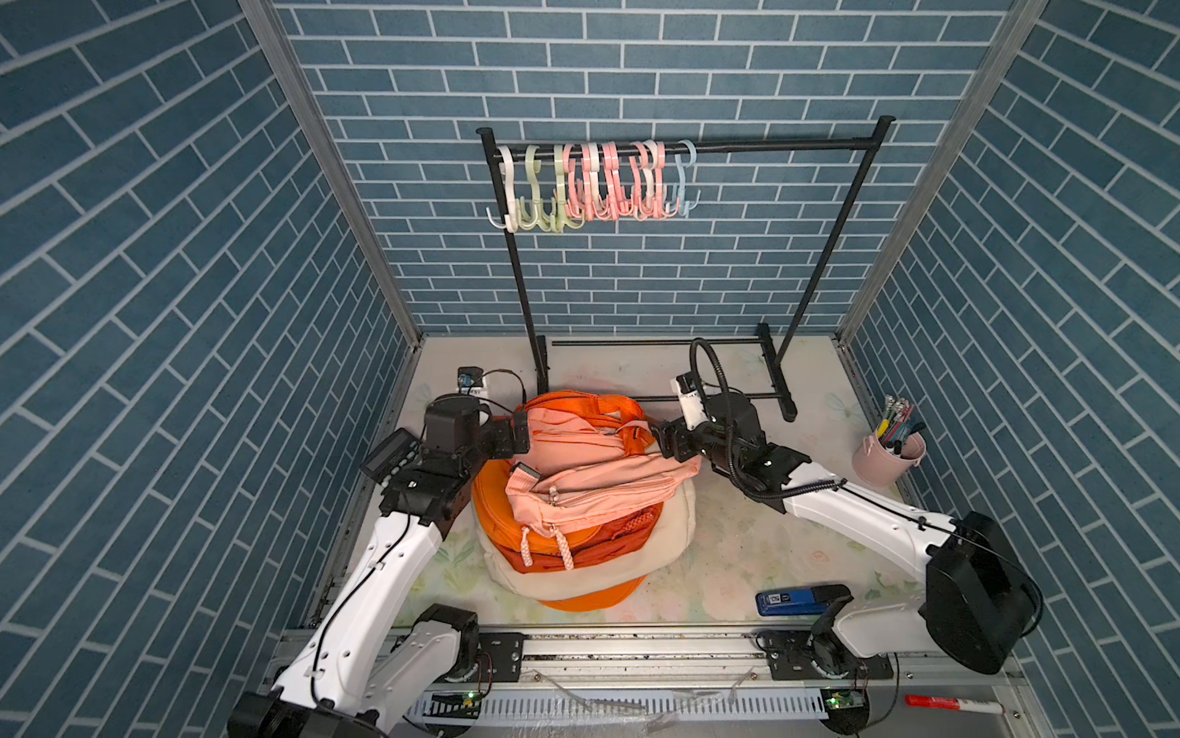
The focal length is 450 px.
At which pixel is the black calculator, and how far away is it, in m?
(398, 461), 0.964 m
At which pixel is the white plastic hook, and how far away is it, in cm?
(509, 224), 72.3 cm
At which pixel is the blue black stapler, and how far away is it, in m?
(794, 598), 0.774 m
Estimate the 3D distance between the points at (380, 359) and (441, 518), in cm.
73.0
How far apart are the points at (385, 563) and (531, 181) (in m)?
0.572
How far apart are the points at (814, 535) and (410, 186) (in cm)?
108.4
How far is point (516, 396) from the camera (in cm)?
112.1
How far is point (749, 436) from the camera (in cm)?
63.3
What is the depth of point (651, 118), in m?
0.843
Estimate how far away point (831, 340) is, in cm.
125.1
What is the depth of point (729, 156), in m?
0.899
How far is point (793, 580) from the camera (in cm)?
83.9
